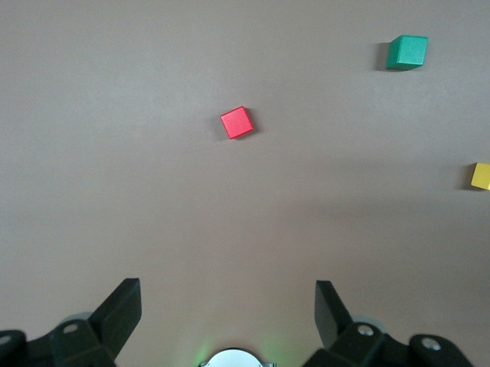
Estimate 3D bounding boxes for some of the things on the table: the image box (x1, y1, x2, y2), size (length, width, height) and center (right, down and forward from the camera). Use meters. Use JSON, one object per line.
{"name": "teal cube", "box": [386, 35, 428, 70], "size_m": [0.057, 0.057, 0.049], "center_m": [0.301, -0.244, 0.559]}

